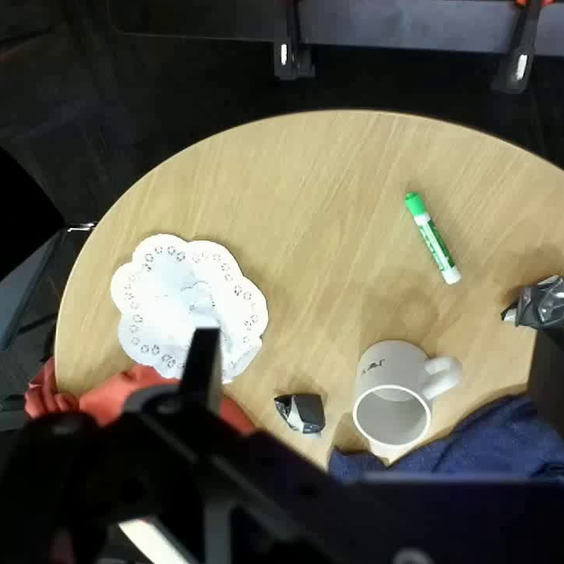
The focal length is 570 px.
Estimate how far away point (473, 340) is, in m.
0.723
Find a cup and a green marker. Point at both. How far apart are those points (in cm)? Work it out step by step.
Cup: pixel (403, 378), depth ≈ 66.0 cm
Green marker: pixel (413, 200), depth ≈ 64.4 cm
Gap across the image ≈ 20.2 cm
Depth gap = 66.0 − 64.4 = 1.6 cm
Distance = √(gap across the image² + depth gap²) = √(20.2² + 1.6²) = 20.3 cm
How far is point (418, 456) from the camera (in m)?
0.803
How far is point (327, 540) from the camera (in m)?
0.073
